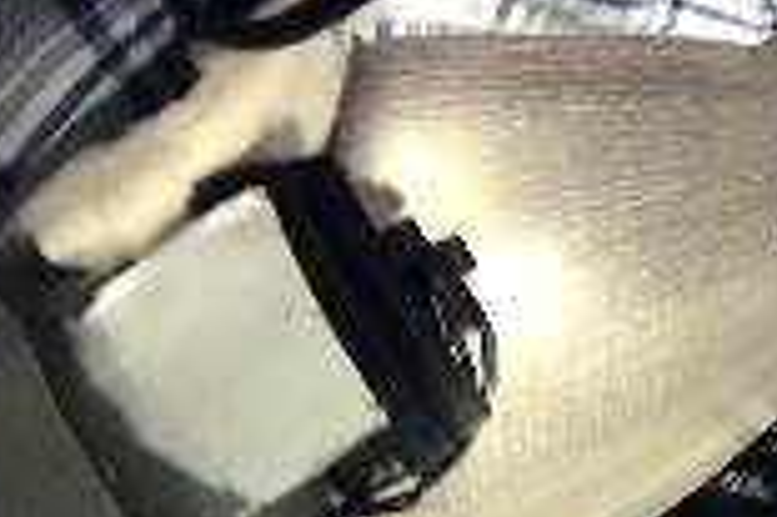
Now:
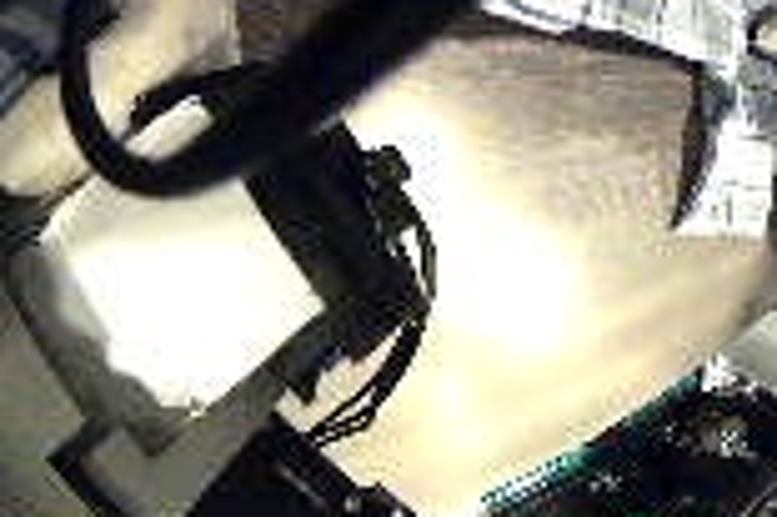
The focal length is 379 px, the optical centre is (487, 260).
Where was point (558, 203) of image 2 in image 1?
[687, 276]
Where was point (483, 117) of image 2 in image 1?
[621, 162]
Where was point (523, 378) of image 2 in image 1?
[609, 479]
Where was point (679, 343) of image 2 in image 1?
[756, 410]
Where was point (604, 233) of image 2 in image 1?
[722, 307]
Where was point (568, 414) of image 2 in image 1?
[643, 501]
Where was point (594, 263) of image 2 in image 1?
[706, 343]
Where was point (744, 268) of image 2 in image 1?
out of view
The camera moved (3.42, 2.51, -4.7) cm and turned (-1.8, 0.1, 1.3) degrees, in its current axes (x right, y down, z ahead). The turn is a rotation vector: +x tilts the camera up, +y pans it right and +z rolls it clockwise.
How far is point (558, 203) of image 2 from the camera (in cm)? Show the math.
In image 1: (687, 276)
Lens distortion: too large to triangulate
Estimated depth ≈ 16.3 cm
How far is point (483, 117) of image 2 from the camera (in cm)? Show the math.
In image 1: (621, 162)
Lens distortion: small
With the camera's turn undone = (621, 162) rotated by (1.8, -0.1, -1.3) degrees = (619, 146)
Parallax in x = 619 - 483 = 136 px
Pixels from centre = 619 - 487 = 132 px
Depth = (focal length * move right - pixels from centre * move ahead) / parallax = (379 * 3.42 - 132 * (-4.7)) / 136 = (1296.18 - (-620.4)) / 136 = 1916.58 / 136 = 14.1 cm
